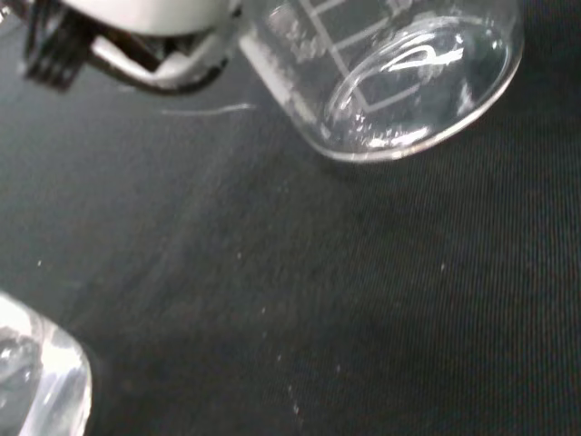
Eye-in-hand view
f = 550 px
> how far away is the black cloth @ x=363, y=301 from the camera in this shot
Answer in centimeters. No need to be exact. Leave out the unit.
12
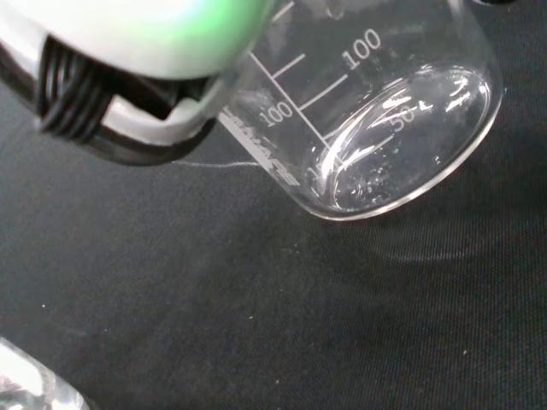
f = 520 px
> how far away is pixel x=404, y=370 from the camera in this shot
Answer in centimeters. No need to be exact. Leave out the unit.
11
